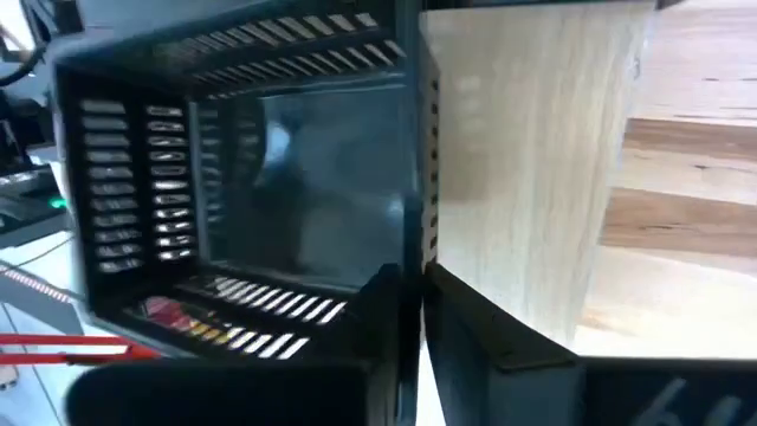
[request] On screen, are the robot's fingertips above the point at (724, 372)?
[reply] Yep.
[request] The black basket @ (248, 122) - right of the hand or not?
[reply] Nope.
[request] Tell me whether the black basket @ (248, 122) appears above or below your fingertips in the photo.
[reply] Above.
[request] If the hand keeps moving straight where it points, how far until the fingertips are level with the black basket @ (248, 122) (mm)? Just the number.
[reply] 117
